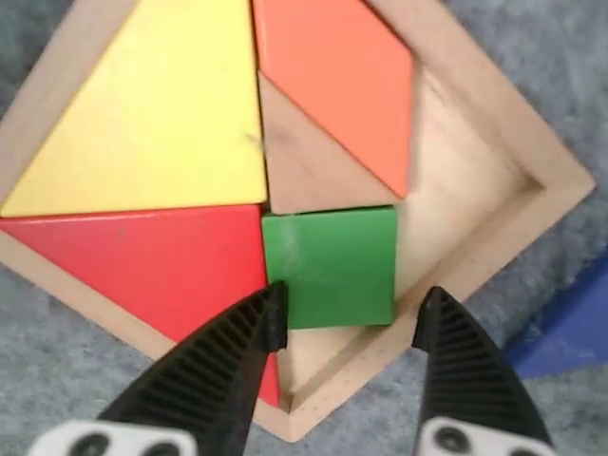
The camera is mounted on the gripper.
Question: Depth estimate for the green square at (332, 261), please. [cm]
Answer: It's 12.4 centimeters away.

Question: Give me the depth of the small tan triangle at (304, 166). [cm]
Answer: Around 11.4 centimeters.

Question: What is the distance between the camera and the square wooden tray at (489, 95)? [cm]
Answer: Looks like 11.1 centimeters.

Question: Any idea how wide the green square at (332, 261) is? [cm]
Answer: Around 3.7 centimeters, I'd say.

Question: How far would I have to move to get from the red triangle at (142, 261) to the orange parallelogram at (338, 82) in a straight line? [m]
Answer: That's roughly 0.073 meters.

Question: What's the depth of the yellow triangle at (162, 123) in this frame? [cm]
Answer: It's 10.9 centimeters away.

